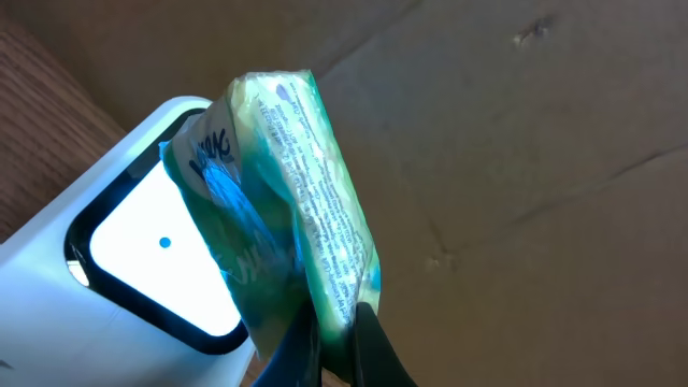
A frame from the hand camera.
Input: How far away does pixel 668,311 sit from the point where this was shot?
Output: 9.1 inches
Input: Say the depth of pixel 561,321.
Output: 9.8 inches
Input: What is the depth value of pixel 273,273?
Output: 3.6 inches
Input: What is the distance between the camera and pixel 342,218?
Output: 3.4 inches
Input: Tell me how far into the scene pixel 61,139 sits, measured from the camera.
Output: 7.0 inches
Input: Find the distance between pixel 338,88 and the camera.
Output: 8.1 inches
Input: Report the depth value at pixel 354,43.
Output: 7.6 inches
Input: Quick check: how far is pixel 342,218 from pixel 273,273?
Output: 0.9 inches
